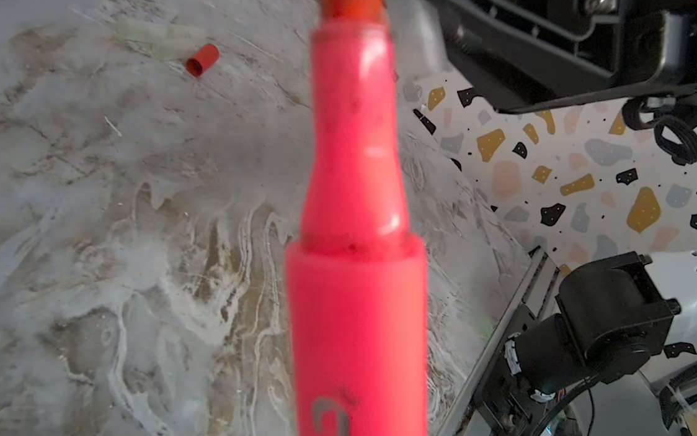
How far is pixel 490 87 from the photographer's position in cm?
17.1

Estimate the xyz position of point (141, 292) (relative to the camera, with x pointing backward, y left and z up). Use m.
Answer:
(-0.248, 0.118, -0.041)

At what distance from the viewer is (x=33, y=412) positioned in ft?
0.616

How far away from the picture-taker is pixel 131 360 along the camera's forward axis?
223mm

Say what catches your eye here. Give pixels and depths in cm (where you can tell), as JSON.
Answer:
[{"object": "red pen cap", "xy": [201, 60], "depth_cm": 39.9}, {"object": "clear pen cap", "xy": [421, 29]}, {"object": "uncapped pinkish-red pen", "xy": [358, 241]}]

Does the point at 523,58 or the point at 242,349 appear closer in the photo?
the point at 523,58

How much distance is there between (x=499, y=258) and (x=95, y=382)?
49.5cm

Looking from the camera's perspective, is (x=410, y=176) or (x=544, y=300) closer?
(x=410, y=176)

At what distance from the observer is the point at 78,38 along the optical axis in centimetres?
34.1

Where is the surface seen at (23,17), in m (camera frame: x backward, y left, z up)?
(-0.321, 0.227, 0.130)

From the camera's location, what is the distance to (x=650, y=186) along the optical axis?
1.984 ft

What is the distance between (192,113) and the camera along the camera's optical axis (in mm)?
366

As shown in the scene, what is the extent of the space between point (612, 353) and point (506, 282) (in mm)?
208

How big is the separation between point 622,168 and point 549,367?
0.384m

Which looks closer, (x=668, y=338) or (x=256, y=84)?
(x=668, y=338)

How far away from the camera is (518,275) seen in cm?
58.0

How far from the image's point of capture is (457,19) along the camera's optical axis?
0.141 metres

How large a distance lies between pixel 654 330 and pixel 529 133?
0.415m
